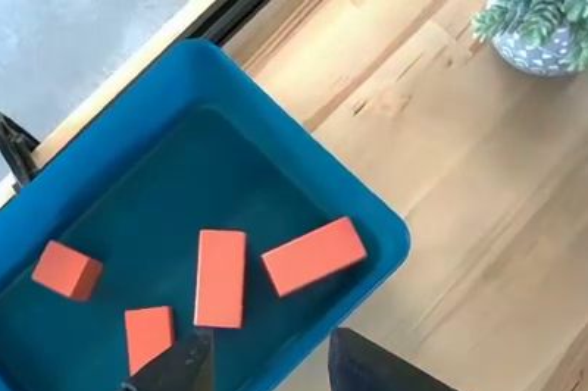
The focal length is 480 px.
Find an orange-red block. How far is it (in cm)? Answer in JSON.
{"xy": [328, 249], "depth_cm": 30.1}
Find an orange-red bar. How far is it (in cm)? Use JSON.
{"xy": [221, 265], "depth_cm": 30.1}
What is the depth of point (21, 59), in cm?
130.4
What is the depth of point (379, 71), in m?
0.347
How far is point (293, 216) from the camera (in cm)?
33.5
